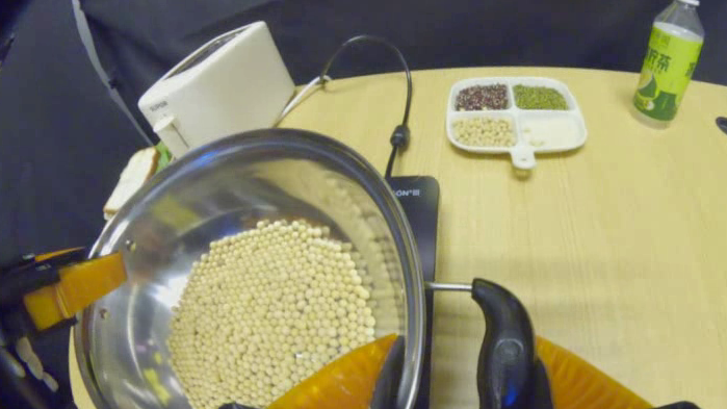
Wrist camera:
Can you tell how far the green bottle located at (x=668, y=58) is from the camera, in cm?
21.3 centimeters.
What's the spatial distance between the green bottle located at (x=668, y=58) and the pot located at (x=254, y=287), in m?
0.471 meters.
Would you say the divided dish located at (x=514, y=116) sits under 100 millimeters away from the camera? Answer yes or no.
No.
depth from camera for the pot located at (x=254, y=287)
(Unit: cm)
22.1 centimeters.
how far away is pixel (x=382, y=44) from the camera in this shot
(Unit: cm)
52.4 centimeters.
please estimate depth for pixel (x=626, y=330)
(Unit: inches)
6.9 inches.
